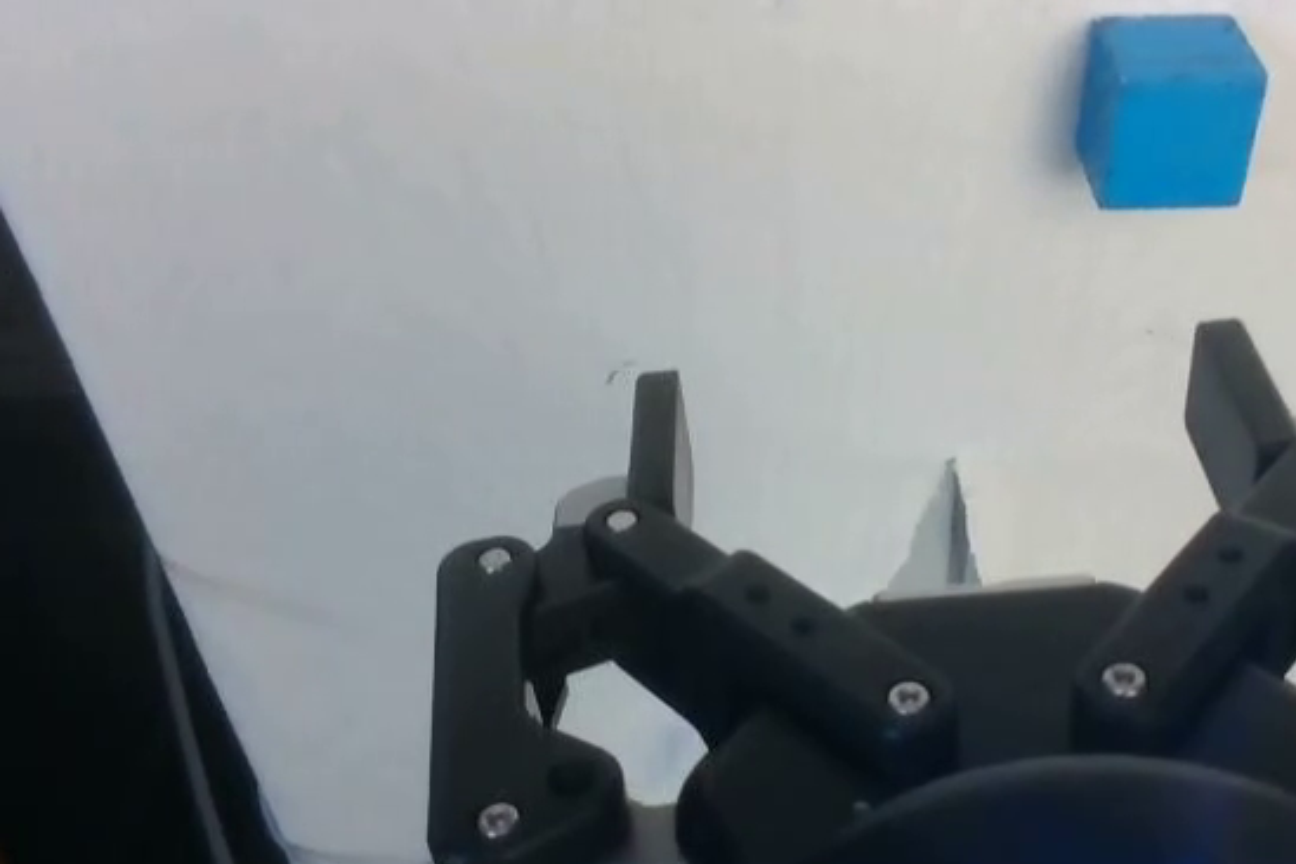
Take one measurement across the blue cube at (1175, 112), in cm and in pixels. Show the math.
Actual size ~ 6.8 cm
Opposite edges: (1075, 112), (1261, 112)
Size in the image = 1261 - 1075 = 186 px
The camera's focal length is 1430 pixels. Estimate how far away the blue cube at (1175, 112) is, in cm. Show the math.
Depth = focal length * actual size / size in the image = 1430 * 6.8 / 186 = 52.3 cm
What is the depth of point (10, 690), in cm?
131.6
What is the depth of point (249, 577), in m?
0.695
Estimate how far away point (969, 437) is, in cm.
64.0
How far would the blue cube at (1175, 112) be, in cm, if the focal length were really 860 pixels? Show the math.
Depth = focal length * actual size / size in the image = 860 * 6.8 / 186 = 31.4 cm
